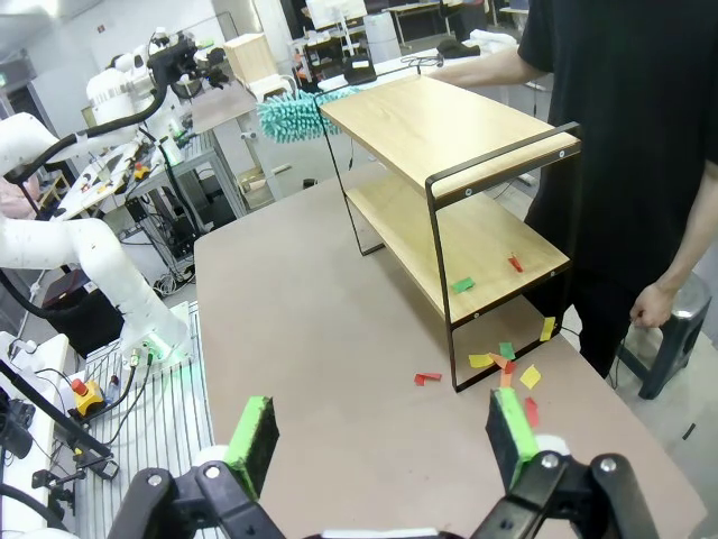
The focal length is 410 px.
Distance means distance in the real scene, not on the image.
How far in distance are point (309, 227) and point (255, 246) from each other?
0.147 metres

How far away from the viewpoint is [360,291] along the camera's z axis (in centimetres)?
80.3

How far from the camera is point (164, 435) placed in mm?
820

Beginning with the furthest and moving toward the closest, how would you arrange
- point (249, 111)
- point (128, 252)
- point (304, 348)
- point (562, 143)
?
point (128, 252)
point (249, 111)
point (304, 348)
point (562, 143)

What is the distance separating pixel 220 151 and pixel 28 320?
8.179 feet

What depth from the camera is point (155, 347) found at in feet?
3.145

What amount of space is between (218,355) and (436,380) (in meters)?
0.434

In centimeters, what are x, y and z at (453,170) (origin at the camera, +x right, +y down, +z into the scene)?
(9.3, -10.4, 37.4)

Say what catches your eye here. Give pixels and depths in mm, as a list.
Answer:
- stool (673,327): 1007 mm

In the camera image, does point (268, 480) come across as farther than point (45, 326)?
No

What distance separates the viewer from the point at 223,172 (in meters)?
2.267

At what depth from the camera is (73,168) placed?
168.76 inches

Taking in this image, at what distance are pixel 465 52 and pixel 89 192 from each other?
236.1 cm

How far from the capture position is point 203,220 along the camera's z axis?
2475 millimetres

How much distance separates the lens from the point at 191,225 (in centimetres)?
242.6

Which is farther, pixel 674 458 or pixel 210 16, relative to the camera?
pixel 210 16

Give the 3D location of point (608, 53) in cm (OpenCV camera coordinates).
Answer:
(36.0, -32.2, 43.6)

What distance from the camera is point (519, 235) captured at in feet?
1.870
